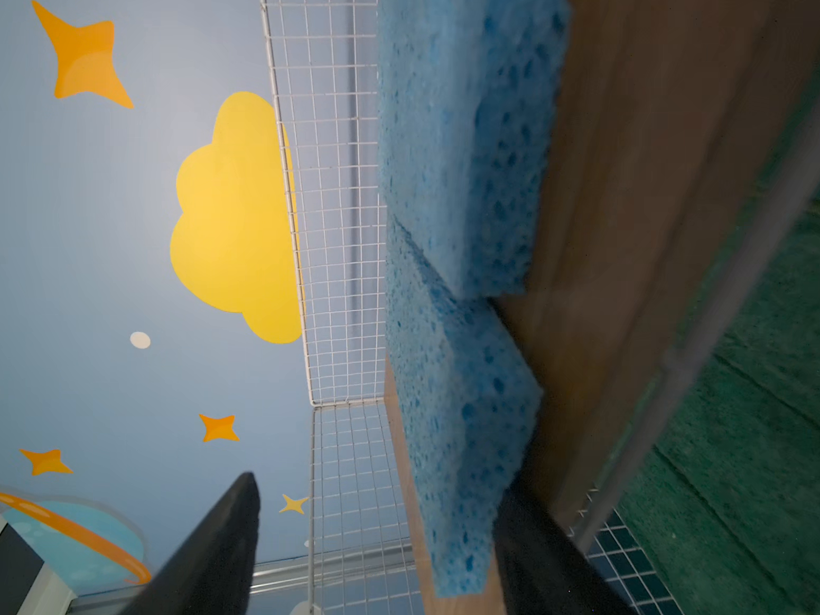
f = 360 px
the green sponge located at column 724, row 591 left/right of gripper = right
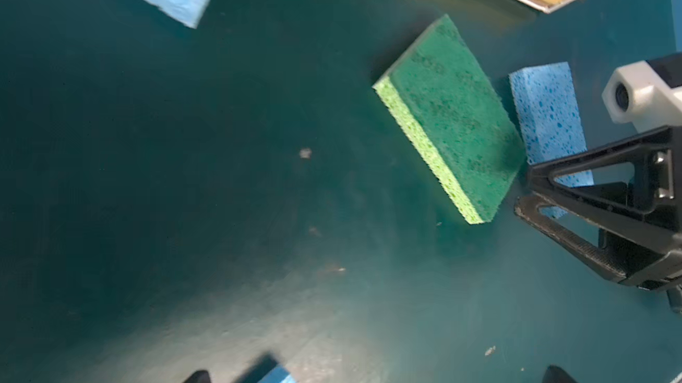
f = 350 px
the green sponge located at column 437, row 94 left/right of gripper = right
